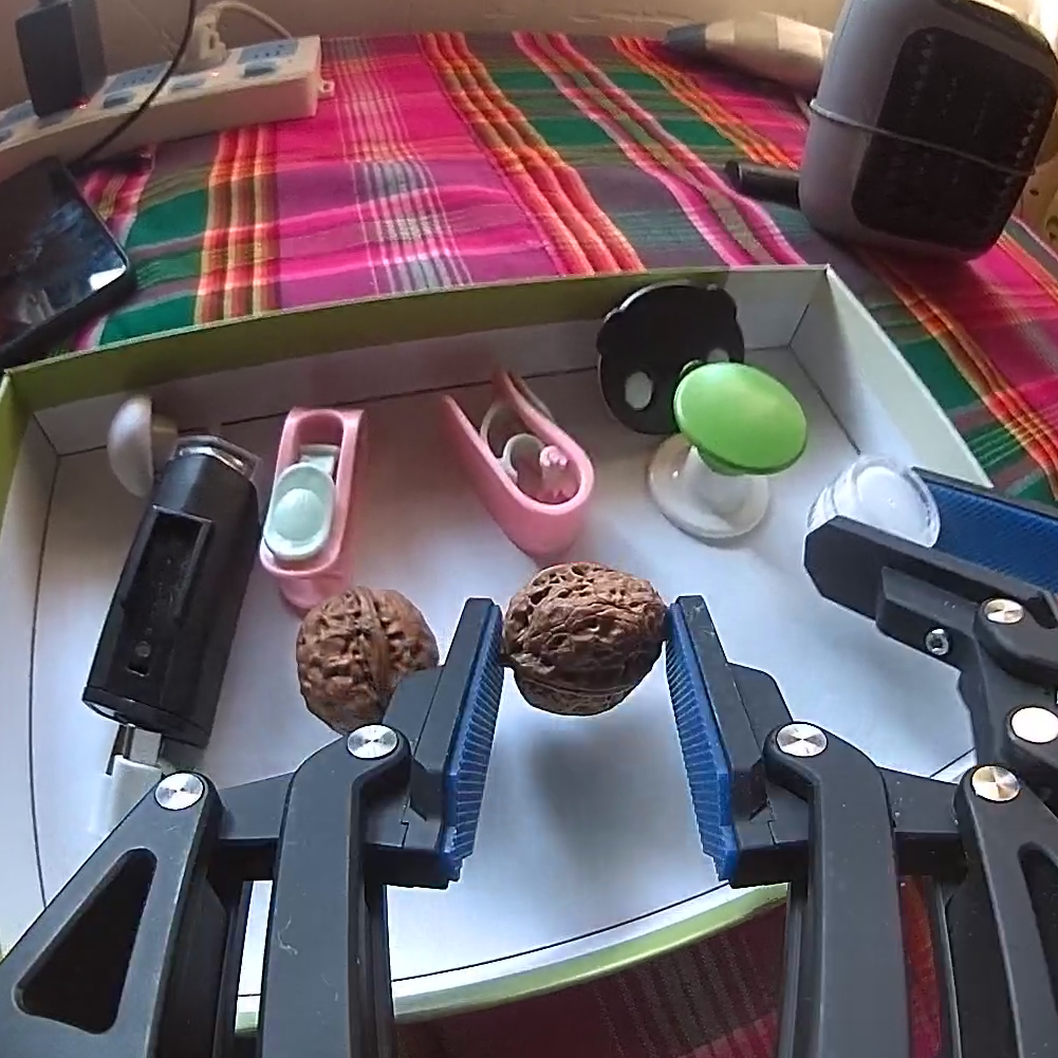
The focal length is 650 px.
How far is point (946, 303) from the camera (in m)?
0.259
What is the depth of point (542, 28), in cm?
44.1
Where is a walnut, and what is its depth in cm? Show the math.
Position in the image: (586, 627)
Edges: (505, 621), (656, 658)
Size in the image = √((656 − 505)² + (658 − 621)²) = 155 px
Physical size ≈ 2.7 cm
Depth = focal length × physical size ÷ size in the image = 650 × 2.7 ÷ 155 = 11.3 cm
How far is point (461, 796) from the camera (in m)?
0.074
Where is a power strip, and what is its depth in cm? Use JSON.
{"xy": [268, 82], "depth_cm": 26.0}
